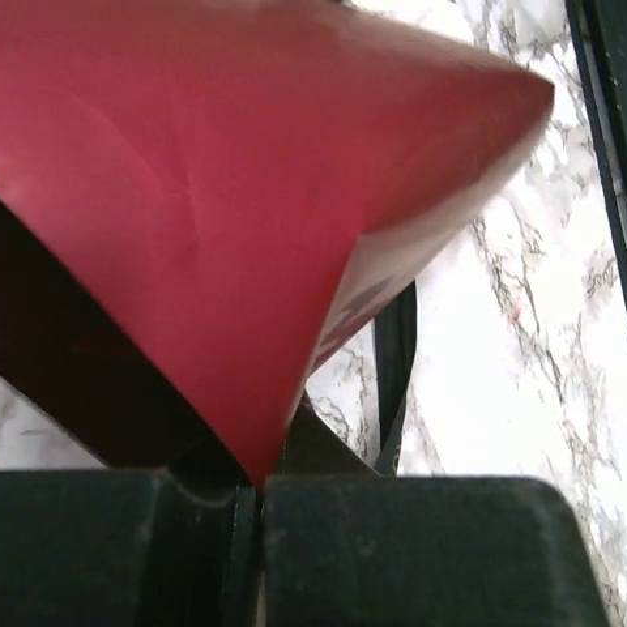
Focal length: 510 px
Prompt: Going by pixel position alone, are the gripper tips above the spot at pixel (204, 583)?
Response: Yes.

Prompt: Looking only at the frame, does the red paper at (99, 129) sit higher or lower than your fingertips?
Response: Higher.

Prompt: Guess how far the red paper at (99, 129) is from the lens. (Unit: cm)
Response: 7.5 cm.

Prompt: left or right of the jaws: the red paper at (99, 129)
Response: Left.

